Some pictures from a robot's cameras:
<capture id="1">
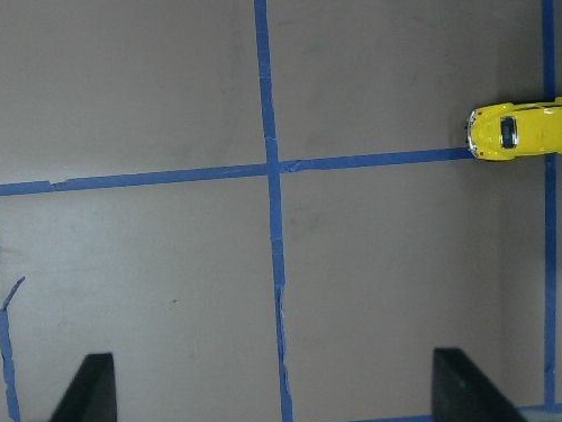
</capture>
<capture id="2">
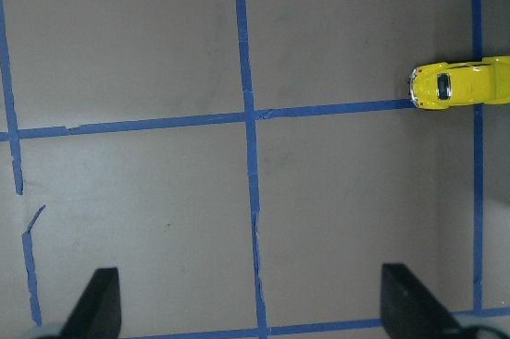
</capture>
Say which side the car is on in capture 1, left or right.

right

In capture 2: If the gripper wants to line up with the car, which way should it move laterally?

right

